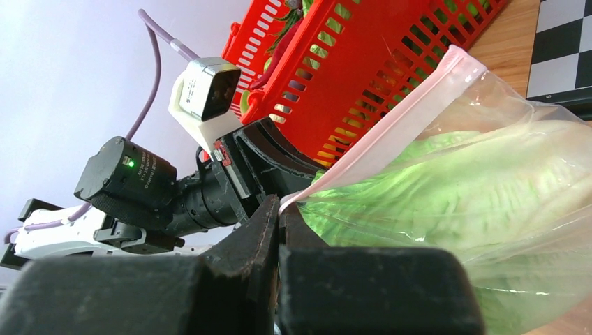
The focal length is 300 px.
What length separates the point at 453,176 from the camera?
16.2 centimetres

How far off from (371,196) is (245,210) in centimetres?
10.9

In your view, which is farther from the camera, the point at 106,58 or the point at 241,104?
the point at 106,58

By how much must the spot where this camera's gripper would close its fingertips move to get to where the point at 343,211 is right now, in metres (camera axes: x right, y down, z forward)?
(0.033, 0.006, 0.012)

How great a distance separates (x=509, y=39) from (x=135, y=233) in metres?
0.48

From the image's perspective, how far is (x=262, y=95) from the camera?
34.0 cm

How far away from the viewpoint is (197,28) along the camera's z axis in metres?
0.79

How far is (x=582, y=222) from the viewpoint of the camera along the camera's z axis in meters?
0.15

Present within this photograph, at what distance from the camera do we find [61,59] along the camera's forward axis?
671mm

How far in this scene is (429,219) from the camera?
16.3 centimetres

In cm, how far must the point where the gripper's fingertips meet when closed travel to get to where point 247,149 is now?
9.3

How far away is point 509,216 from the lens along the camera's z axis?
0.15 metres

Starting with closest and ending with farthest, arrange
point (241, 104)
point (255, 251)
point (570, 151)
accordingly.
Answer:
point (255, 251), point (570, 151), point (241, 104)

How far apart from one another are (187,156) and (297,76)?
1.881 feet

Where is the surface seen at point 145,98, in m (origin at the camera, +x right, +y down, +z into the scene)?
(-0.375, -0.171, 0.759)

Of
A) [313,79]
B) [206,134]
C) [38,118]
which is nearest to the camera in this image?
[206,134]

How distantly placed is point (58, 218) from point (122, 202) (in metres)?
0.21

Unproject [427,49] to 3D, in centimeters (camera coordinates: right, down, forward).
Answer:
(17.2, -14.9, 37.9)

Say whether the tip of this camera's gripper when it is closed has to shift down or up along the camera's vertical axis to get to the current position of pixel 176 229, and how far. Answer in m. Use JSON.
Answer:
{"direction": "down", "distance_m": 0.044}

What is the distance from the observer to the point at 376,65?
373mm

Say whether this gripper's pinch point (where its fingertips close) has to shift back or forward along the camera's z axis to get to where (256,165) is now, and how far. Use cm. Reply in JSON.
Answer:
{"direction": "forward", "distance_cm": 8.7}

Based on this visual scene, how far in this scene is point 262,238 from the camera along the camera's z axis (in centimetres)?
9.1

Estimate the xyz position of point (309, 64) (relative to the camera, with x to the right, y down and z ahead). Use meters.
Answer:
(0.019, -0.116, 0.342)

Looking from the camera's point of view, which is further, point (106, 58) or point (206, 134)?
point (106, 58)

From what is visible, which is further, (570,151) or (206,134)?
(206,134)

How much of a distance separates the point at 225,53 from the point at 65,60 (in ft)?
1.28

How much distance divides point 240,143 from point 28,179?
0.72 meters
